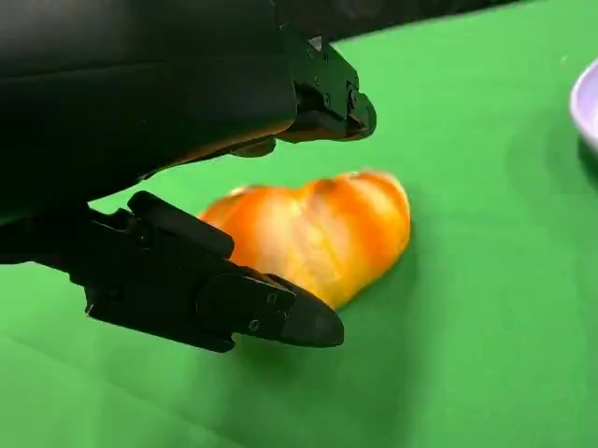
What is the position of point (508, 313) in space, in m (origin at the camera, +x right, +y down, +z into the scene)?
(0.074, 0.032, 0.133)

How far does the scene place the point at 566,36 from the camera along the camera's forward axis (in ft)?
0.93

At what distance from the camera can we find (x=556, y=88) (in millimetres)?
240

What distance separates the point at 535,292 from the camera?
0.444 ft

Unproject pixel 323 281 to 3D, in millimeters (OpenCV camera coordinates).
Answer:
(8, 22, 146)

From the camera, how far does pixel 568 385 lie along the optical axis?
0.11m

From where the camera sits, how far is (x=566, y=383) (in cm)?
11.0

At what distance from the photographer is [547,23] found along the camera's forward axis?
12.38 inches

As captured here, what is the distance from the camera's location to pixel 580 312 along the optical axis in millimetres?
125

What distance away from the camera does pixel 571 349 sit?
4.60 inches

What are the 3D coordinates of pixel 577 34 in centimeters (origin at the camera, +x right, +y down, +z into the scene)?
(21.2, -14.9, 28.2)

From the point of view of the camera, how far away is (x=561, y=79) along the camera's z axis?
24.5 centimetres
